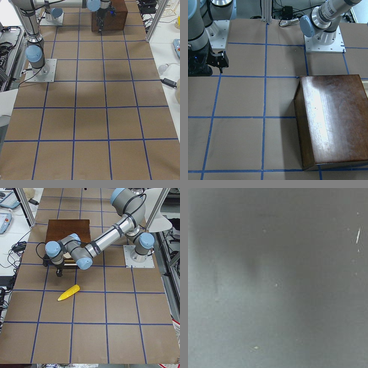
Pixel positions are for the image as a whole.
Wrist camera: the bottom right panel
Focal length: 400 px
what is distance of the surface at (247, 201) to the camera
[centimeters] Reply in plain English.
26.1 cm from the camera.
Quick sanity check: the surface at (328, 319) more than 64 cm out from the camera? Answer yes or no.
No.
The surface at (328, 319) and the surface at (247, 201): distance in centimeters? Reply in plain English.
I'd say 10.2 cm.
